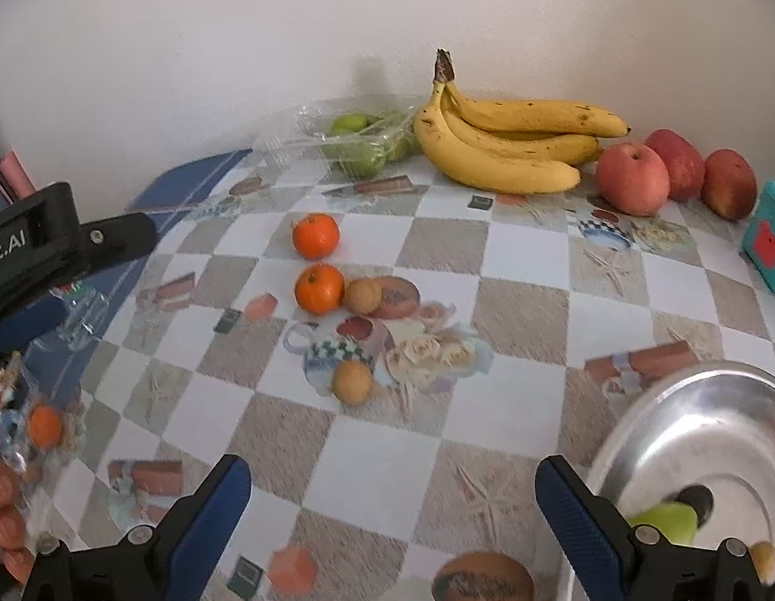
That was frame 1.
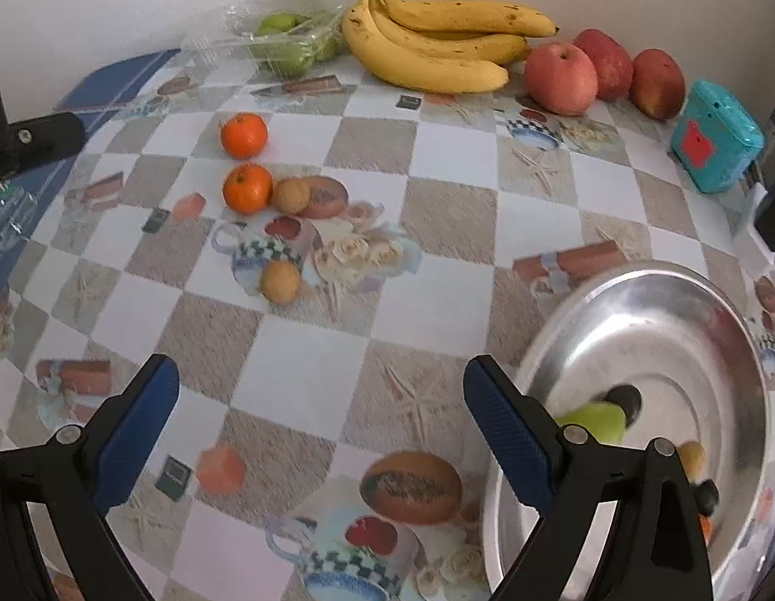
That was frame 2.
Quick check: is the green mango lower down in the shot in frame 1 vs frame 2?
Yes
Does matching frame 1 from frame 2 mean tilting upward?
Yes
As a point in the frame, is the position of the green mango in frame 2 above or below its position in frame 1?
Above
